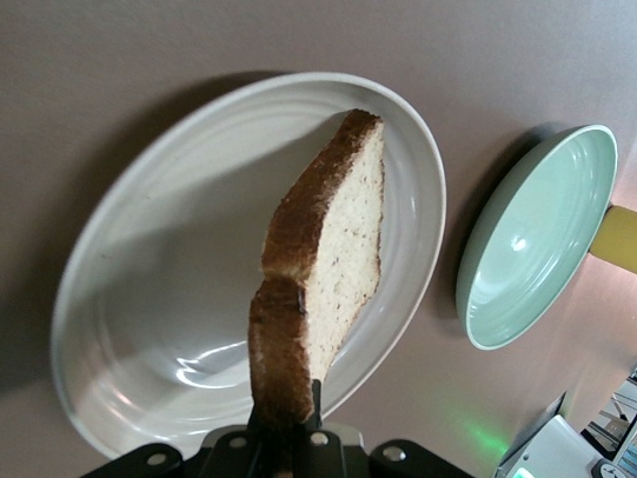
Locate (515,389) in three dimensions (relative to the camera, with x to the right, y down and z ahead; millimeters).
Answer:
(257, 196, 594)

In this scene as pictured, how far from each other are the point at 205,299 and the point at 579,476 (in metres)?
0.74

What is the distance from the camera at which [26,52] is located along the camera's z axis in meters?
0.13

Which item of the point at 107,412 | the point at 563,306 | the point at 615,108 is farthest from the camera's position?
the point at 563,306

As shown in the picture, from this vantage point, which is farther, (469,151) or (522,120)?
(522,120)

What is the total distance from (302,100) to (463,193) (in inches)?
6.62

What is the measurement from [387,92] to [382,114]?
1.9 centimetres

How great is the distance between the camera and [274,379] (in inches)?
4.91

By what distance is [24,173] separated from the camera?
0.474 ft

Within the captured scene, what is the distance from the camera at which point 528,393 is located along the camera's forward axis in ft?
2.13

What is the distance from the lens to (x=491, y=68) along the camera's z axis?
0.885ft

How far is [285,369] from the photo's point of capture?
123 millimetres

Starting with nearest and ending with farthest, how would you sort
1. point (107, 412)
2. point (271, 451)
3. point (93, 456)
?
1. point (271, 451)
2. point (107, 412)
3. point (93, 456)

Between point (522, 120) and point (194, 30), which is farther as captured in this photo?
point (522, 120)

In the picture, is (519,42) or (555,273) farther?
(555,273)

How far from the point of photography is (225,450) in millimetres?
115

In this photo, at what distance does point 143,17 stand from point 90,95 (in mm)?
31

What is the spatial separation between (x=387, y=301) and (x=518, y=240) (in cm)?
17.4

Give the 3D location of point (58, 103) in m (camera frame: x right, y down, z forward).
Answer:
(-0.082, -0.043, 0.142)

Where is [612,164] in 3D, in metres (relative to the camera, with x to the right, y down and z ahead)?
(0.251, -0.064, 0.384)

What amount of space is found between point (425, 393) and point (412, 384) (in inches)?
1.37

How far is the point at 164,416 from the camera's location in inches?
8.19

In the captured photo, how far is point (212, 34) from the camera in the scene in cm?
16.2
